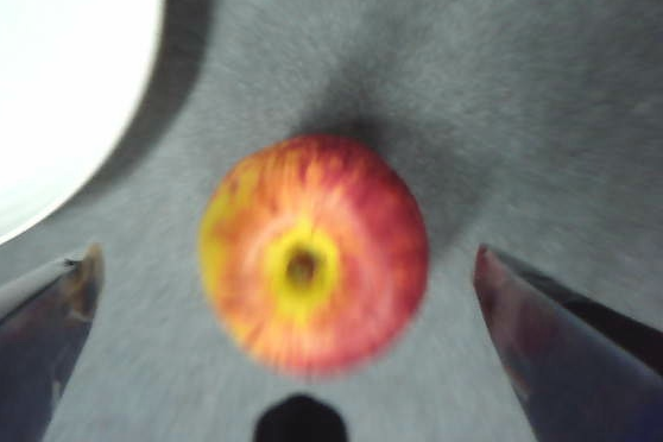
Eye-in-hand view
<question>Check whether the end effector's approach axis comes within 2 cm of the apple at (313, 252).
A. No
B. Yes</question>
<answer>B.</answer>
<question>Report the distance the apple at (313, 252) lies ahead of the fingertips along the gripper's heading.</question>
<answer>1.4 cm</answer>
